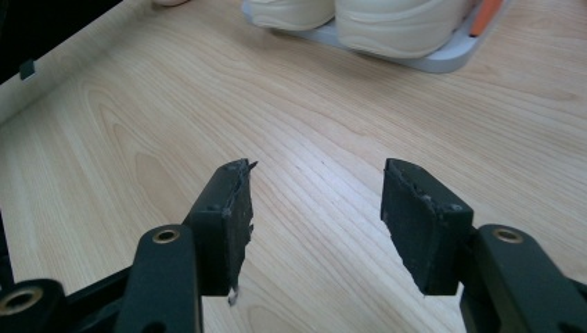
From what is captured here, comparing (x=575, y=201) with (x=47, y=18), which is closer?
(x=575, y=201)

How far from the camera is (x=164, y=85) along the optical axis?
1.020ft

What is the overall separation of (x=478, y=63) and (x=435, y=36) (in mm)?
42

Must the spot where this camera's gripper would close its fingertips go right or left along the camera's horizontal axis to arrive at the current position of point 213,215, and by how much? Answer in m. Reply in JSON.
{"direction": "left", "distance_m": 0.027}

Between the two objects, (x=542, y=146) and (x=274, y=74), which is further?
(x=274, y=74)

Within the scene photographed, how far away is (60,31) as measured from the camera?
458 mm

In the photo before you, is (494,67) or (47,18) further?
(47,18)

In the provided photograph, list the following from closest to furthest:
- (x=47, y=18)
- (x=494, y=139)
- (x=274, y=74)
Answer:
(x=494, y=139) → (x=274, y=74) → (x=47, y=18)

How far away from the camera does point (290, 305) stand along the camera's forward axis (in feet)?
0.541

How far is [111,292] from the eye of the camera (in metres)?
0.063

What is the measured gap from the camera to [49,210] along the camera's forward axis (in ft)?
0.849

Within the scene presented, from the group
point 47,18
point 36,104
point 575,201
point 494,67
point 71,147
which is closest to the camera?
point 575,201

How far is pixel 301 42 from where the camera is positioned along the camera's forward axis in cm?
28.7

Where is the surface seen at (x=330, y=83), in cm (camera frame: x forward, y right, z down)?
(24.6, 3.1, -6.7)

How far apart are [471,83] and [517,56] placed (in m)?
0.040

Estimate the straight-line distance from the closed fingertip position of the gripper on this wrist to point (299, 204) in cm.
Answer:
8.6

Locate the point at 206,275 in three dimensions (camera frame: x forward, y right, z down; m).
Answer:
(0.073, -0.021, 0.027)

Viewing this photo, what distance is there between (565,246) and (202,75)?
0.301m

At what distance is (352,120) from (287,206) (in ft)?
0.261

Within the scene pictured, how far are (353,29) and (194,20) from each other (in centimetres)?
24.3

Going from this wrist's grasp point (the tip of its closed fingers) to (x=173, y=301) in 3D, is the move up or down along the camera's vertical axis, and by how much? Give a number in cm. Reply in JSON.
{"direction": "down", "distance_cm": 1.7}

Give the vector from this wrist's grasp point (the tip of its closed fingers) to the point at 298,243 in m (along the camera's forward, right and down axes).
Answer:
(0.070, -0.006, 0.040)

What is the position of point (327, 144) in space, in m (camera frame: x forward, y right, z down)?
(0.215, 0.025, -0.015)

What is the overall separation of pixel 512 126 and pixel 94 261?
0.972 feet

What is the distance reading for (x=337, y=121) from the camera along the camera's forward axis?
0.736 ft

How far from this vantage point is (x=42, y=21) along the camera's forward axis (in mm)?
440

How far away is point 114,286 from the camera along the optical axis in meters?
0.063
